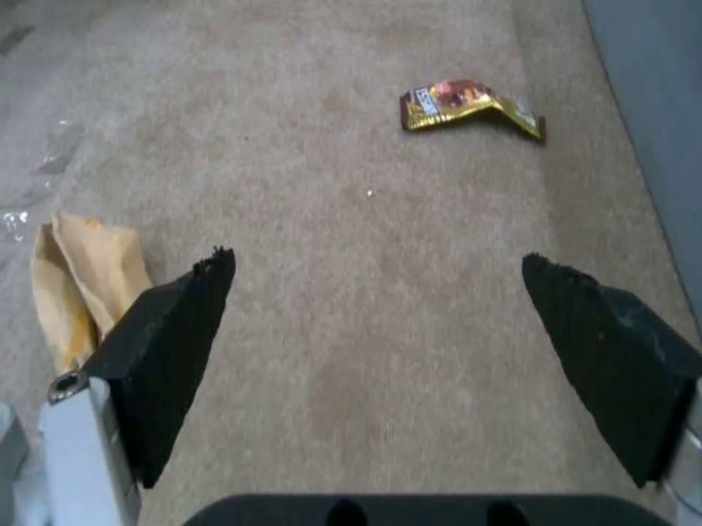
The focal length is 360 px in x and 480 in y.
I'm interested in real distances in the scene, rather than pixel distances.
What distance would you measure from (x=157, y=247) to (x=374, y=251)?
268 millimetres

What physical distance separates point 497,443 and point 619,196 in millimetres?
296

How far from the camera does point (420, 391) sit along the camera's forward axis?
33.9 cm

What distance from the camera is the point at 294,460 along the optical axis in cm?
31.5

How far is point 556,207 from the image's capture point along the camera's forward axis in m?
0.434

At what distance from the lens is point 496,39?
24.43 inches

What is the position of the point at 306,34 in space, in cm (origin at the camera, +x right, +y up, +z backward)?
(-8.8, 32.7, -67.2)

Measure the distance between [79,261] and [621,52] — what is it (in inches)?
28.05

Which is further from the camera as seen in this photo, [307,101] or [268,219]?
[307,101]

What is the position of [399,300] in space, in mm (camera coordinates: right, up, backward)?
(51, -29, -387)

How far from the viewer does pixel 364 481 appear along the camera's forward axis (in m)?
0.304

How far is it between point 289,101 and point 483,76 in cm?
31.3

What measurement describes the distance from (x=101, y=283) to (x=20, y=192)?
0.283 meters

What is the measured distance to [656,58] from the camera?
0.420 m

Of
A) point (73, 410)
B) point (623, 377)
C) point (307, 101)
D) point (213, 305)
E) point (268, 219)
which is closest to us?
point (73, 410)

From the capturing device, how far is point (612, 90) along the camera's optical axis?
0.525m

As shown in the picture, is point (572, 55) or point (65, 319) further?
point (572, 55)

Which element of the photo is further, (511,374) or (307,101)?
(307,101)

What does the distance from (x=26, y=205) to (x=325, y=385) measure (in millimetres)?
471

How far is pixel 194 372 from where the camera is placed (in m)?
0.095

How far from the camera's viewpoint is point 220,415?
1.105 feet

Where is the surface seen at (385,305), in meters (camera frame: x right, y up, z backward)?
(0.036, -0.032, -0.386)

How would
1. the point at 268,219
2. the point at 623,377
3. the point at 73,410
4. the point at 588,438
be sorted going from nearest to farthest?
the point at 73,410 < the point at 623,377 < the point at 588,438 < the point at 268,219
